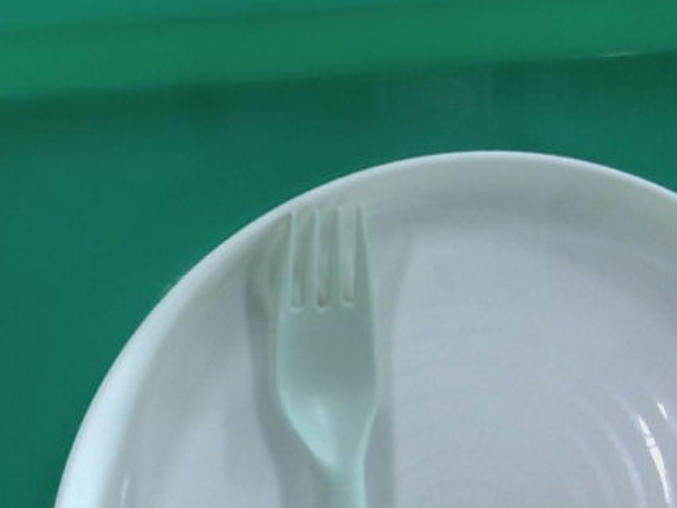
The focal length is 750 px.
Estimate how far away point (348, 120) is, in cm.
17.9
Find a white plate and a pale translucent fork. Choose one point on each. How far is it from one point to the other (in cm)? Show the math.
White plate: at (582, 330), depth ≈ 17.5 cm
Pale translucent fork: at (327, 377), depth ≈ 17.1 cm
Offset across the image ≈ 6.1 cm
Depth offset = 17.5 − 17.1 = 0.4 cm
Total distance = √(offset across the image² + depth offset²) = √(6.1² + 0.4²) = 6.1 cm
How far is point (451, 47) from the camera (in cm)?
17.6
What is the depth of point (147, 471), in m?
0.168
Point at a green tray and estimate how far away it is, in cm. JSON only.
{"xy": [4, 148], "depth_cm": 17.7}
